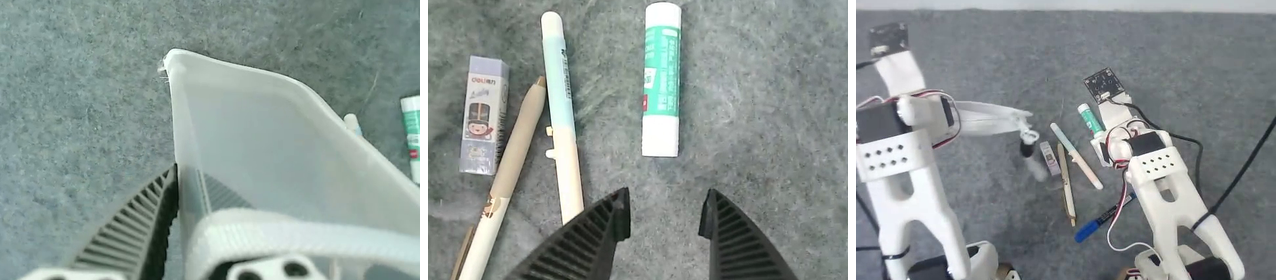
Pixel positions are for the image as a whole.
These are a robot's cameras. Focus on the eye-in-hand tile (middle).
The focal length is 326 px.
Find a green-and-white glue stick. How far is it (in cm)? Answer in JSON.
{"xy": [661, 79], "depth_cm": 17.7}
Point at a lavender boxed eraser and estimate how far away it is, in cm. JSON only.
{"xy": [484, 113], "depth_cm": 17.1}
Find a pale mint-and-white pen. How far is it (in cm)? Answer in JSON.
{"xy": [561, 110], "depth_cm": 17.9}
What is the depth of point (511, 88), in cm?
18.5
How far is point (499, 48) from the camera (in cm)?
18.5
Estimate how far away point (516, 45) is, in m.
0.185
